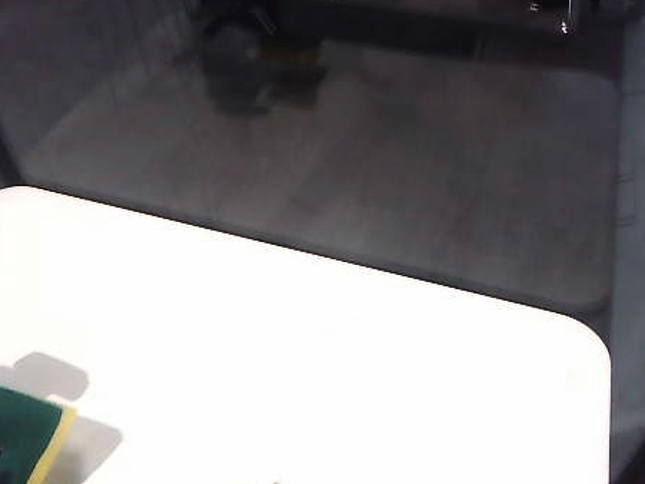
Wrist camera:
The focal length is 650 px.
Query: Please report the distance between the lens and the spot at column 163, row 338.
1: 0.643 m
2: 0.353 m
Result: 1
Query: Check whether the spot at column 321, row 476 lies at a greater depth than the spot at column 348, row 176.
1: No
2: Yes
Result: 1
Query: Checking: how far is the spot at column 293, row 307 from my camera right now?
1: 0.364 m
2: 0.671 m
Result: 2
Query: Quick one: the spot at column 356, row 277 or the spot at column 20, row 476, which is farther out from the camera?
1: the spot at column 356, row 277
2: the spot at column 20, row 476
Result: 1
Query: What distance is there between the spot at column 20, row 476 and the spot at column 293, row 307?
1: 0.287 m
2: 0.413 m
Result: 1
